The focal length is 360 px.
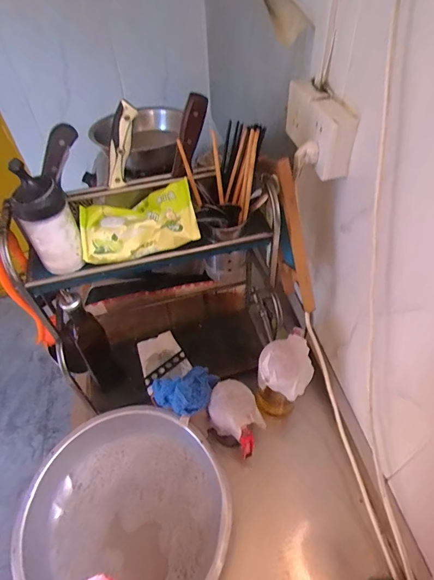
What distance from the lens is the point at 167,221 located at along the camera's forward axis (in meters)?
0.520

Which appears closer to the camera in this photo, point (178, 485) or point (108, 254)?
point (108, 254)

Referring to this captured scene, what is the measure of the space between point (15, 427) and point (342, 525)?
146.8cm

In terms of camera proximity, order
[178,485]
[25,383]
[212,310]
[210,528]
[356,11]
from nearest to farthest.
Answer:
[356,11] < [210,528] < [178,485] < [212,310] < [25,383]

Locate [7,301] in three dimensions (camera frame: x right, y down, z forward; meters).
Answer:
(-1.257, 0.067, 2.139)

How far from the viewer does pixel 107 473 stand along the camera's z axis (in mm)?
645

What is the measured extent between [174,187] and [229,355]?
1.447ft

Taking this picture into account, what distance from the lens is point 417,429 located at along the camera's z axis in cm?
50.2

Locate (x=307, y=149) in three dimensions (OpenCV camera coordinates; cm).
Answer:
(13.5, -21.0, 53.2)

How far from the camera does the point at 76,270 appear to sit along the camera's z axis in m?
0.546

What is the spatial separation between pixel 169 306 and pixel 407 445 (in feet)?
1.726

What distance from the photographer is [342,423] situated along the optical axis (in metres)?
0.667

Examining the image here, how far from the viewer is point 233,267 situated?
2.099ft

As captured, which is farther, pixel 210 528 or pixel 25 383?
pixel 25 383

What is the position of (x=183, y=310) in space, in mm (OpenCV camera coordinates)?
(-80, 49, 845)

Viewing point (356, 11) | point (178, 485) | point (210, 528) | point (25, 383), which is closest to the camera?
point (356, 11)

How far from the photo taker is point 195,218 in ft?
1.679

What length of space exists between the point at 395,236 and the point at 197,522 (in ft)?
1.744

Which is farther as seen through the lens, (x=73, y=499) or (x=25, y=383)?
(x=25, y=383)

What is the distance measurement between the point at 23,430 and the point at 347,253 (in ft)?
5.211

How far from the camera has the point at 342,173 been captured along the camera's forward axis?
0.535m

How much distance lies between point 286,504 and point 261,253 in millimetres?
487

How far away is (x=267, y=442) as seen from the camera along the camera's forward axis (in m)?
0.748
